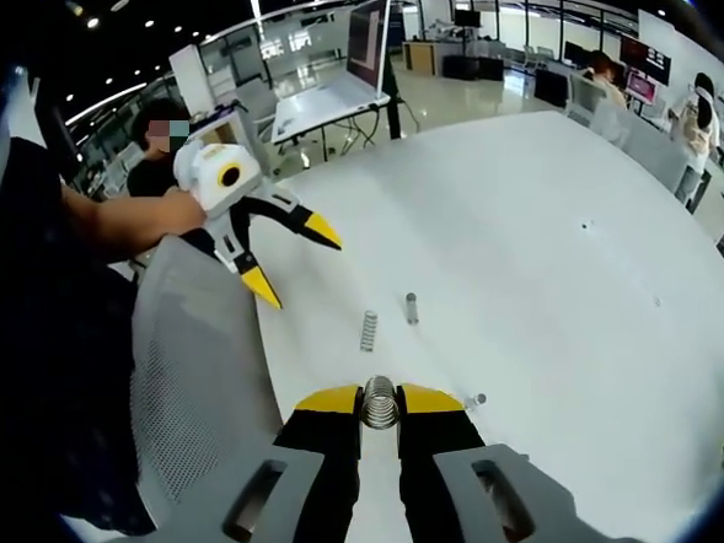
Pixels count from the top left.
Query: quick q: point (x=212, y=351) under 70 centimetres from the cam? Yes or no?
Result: Yes
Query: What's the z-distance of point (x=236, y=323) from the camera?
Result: 37.8 centimetres
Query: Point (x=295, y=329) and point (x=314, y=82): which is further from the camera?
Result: Point (x=314, y=82)
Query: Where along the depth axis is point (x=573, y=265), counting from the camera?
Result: 31.7 centimetres
